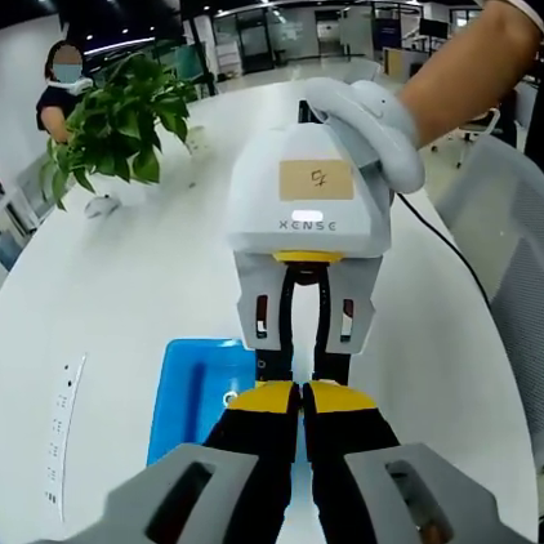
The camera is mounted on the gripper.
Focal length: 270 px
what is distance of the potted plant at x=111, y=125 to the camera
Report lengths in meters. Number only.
0.360
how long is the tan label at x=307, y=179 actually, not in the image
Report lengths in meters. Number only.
0.025
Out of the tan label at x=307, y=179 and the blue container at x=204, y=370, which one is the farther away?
blue container
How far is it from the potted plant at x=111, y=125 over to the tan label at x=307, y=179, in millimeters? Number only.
484
